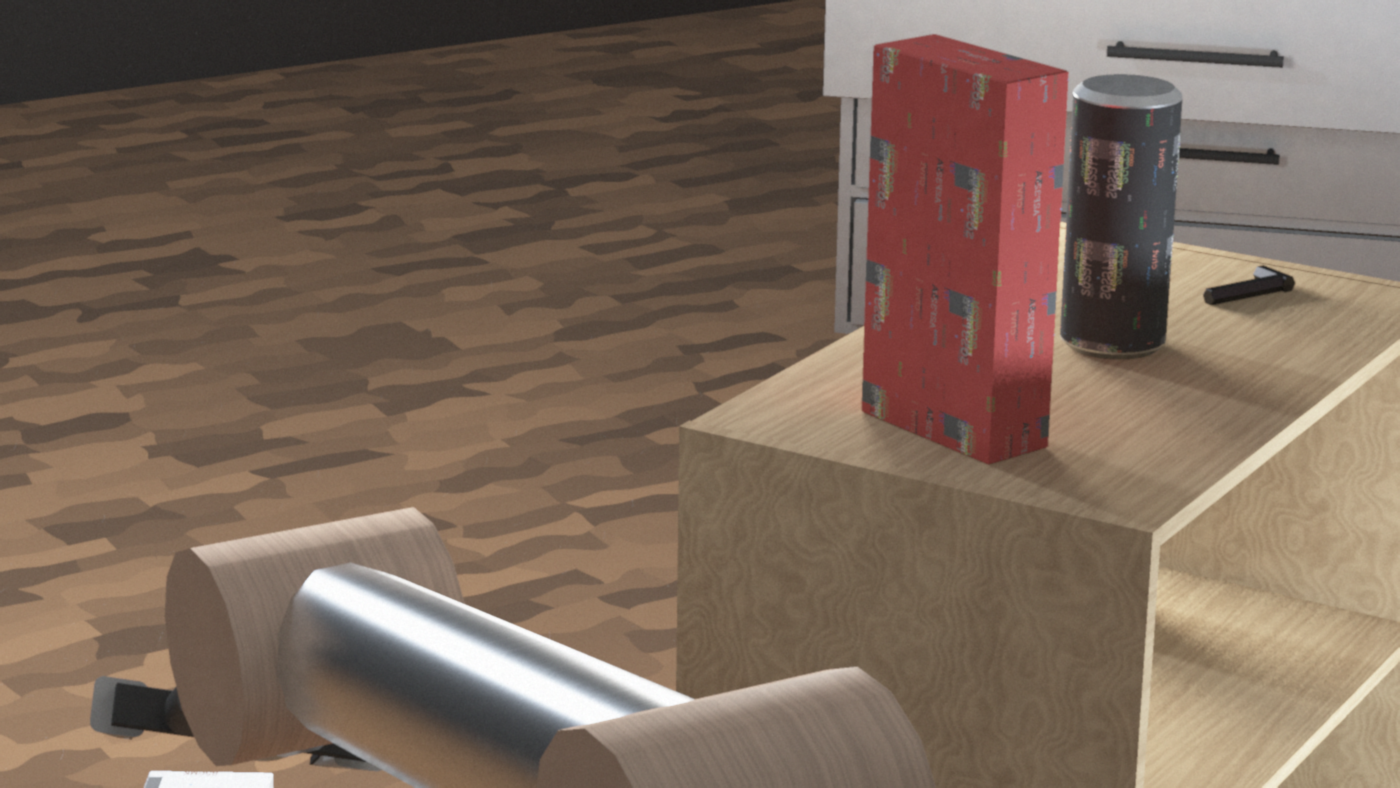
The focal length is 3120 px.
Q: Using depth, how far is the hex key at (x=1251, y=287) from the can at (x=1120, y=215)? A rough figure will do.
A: about 15 cm
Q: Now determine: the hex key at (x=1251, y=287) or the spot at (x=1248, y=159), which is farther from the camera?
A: the spot at (x=1248, y=159)
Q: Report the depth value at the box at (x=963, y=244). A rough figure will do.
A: about 139 cm
